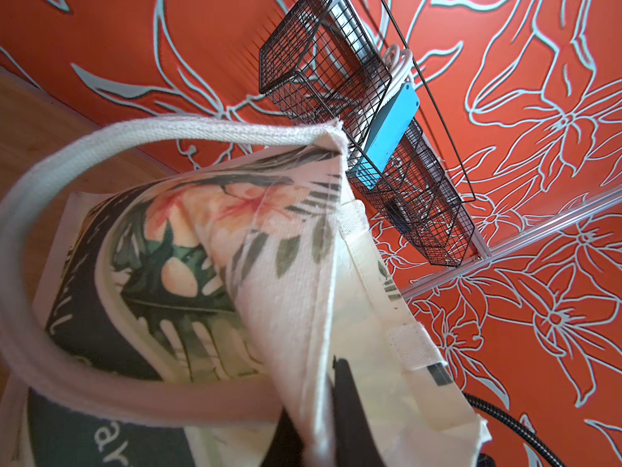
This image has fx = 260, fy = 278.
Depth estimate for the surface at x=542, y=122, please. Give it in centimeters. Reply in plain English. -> From the lens, the surface at x=542, y=122 is about 54.2 centimeters away.
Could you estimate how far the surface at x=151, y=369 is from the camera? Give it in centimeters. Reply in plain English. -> The depth of the surface at x=151, y=369 is 12.2 centimeters.
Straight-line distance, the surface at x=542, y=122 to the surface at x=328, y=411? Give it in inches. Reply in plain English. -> The distance separating the surface at x=542, y=122 and the surface at x=328, y=411 is roughly 28.8 inches.
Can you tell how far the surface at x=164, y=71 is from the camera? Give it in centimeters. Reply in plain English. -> The surface at x=164, y=71 lies at roughly 39.9 centimeters from the camera.
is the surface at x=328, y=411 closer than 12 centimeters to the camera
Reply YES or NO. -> YES.
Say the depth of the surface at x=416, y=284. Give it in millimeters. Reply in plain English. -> From where the picture was taken, the surface at x=416, y=284 is about 1031 millimeters away.
